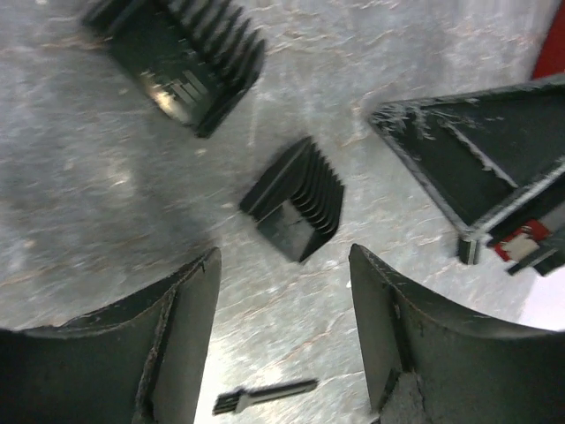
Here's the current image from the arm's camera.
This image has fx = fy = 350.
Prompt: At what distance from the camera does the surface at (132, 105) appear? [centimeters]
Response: Roughly 11.4 centimeters.

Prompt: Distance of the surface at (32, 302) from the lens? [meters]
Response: Roughly 0.113 meters.

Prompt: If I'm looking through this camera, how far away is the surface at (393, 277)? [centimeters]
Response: Roughly 10.6 centimeters.

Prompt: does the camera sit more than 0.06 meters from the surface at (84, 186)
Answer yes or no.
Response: Yes.

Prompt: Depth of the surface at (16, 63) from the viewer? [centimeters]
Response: Roughly 9.4 centimeters.

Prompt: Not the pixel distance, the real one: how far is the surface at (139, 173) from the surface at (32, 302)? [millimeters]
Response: Roughly 55 millimeters.

